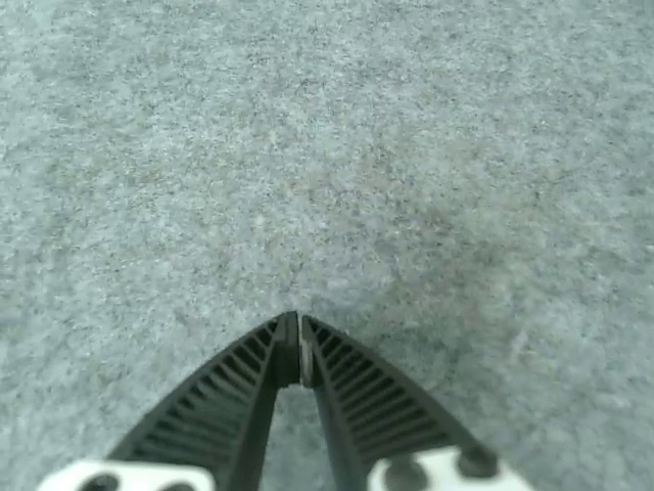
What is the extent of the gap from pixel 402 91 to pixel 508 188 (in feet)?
0.218

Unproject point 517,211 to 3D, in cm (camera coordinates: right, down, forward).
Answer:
(7.8, -1.4, 18.8)

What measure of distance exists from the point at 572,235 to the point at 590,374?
0.054 meters

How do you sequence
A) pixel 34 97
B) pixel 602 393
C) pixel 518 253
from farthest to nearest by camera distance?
pixel 34 97 → pixel 518 253 → pixel 602 393

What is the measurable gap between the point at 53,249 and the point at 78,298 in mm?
24

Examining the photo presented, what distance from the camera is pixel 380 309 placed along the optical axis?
16.9 cm

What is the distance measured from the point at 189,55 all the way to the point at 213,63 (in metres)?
0.012

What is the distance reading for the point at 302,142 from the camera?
7.90 inches

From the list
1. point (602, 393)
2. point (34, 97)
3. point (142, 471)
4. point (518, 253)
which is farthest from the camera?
point (34, 97)

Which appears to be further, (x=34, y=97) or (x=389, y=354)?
(x=34, y=97)

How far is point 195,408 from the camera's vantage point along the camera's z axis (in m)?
0.092

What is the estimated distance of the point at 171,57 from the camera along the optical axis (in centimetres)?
22.0

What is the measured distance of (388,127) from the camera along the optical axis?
8.09 inches

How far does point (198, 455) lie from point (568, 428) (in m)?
0.128

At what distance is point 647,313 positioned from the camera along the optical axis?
0.171 m

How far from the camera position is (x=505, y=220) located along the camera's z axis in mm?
186

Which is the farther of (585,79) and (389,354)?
(585,79)

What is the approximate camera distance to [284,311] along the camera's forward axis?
0.550ft

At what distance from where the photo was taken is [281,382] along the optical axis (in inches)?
4.75

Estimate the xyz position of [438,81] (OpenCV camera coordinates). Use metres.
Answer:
(0.053, -0.078, 0.218)

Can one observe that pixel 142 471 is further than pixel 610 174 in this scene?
No

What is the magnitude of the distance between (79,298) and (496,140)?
7.10 inches

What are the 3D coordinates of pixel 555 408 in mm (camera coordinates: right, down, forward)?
(77, 54, 156)
